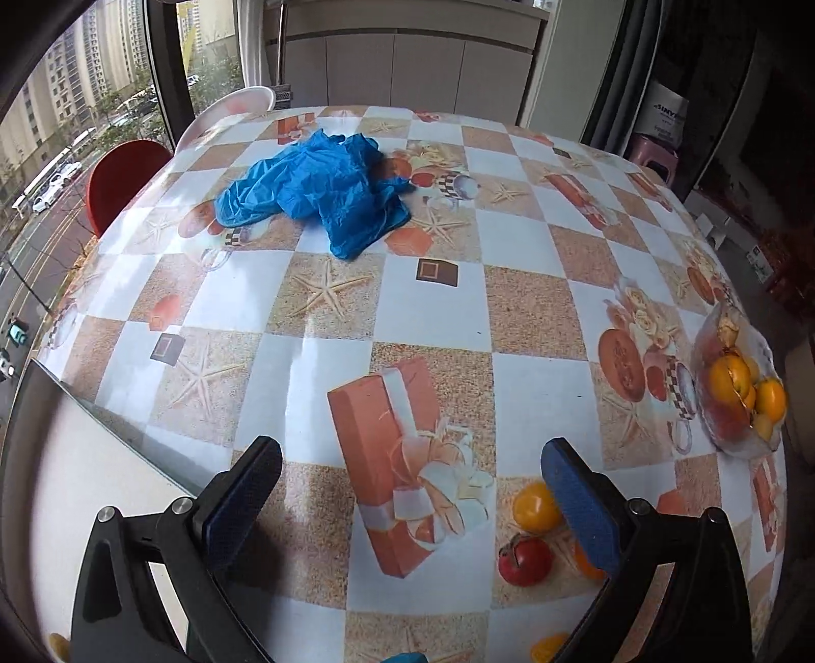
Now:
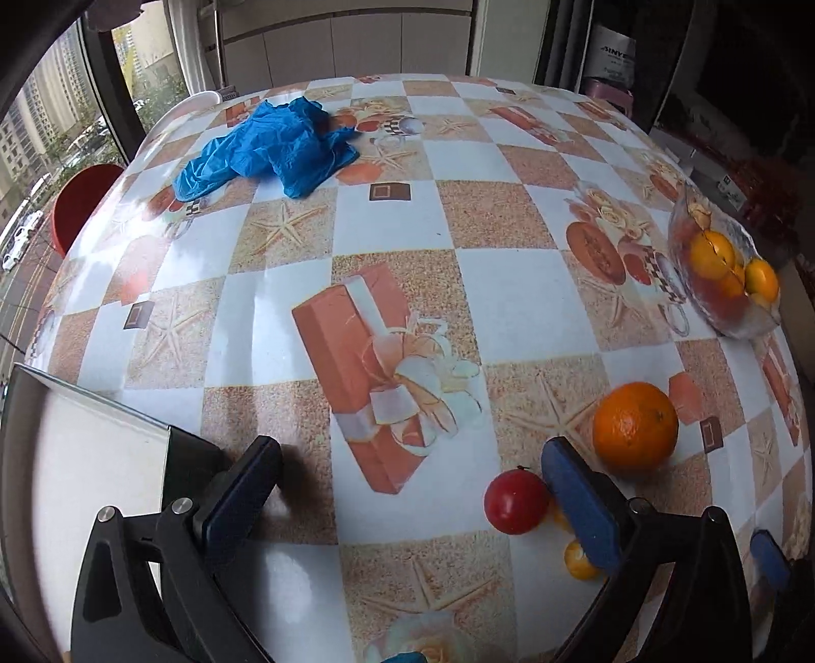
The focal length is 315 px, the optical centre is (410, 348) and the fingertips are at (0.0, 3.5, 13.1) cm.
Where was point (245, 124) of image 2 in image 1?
[297, 153]
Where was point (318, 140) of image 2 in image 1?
[371, 193]
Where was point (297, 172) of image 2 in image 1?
[347, 230]
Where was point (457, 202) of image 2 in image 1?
[501, 296]
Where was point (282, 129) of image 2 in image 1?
[336, 175]
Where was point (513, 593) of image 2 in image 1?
[482, 661]
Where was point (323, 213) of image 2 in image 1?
[368, 285]
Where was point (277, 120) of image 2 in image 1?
[332, 161]
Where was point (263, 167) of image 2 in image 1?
[311, 212]
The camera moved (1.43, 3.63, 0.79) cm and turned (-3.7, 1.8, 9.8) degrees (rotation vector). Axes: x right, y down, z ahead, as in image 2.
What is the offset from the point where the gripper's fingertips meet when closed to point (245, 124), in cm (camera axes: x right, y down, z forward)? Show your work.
Match in image 1: (297, 153)
Lens distortion: too large to triangulate
Estimated depth ≈ 18.1 cm
Right of the camera ≈ -13.5 cm
Down from the camera ≈ -18.2 cm
Offset = (right, down, depth) - fingertips = (-13.5, -18.2, 18.1) - (0.0, 3.5, 13.1) = (-13.5, -21.7, 5.0) cm
Between the fingers? no
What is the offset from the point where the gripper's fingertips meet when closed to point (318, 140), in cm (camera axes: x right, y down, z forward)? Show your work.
Match in image 1: (371, 193)
Lens distortion: too large to triangulate
Estimated depth ≈ 18.1 cm
Right of the camera ≈ -6.6 cm
Down from the camera ≈ -14.8 cm
Offset = (right, down, depth) - fingertips = (-6.6, -14.8, 18.1) - (0.0, 3.5, 13.1) = (-6.6, -18.3, 5.0) cm
Between the fingers? no
